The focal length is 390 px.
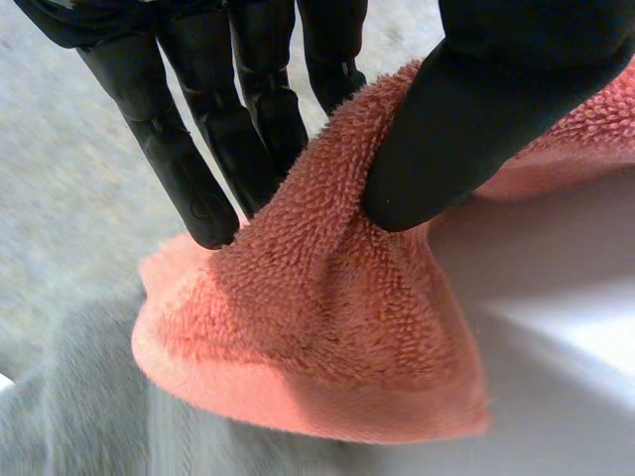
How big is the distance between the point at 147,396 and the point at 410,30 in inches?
26.69

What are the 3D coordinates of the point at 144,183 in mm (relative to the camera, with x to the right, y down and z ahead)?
(-251, -83, 560)

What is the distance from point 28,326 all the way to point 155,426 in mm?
471

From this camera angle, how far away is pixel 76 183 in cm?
53.2

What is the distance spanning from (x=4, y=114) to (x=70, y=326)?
0.428 metres

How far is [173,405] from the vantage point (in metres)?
0.206

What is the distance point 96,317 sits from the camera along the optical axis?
0.225 meters

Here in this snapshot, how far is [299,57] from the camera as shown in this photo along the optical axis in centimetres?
60.2

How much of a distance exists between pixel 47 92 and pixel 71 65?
0.156 ft

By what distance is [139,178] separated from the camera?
557 mm

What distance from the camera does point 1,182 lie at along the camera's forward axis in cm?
50.3

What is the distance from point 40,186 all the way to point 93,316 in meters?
0.397

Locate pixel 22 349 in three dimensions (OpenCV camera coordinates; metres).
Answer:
(-0.417, 0.153, 0.543)

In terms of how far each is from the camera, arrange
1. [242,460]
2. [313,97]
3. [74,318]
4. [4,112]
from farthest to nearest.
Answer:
1. [313,97]
2. [4,112]
3. [74,318]
4. [242,460]

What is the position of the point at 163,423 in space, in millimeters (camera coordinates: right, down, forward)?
(-81, 95, 201)

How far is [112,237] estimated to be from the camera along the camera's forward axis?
558 millimetres

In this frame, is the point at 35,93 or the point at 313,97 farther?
the point at 313,97

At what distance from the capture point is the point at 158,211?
1.879ft

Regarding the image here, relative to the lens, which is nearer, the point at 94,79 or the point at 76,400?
the point at 76,400

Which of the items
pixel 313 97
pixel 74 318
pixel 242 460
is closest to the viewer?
pixel 242 460

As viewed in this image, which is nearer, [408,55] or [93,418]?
[93,418]

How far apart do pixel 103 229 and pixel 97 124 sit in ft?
0.477

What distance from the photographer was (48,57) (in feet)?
1.630
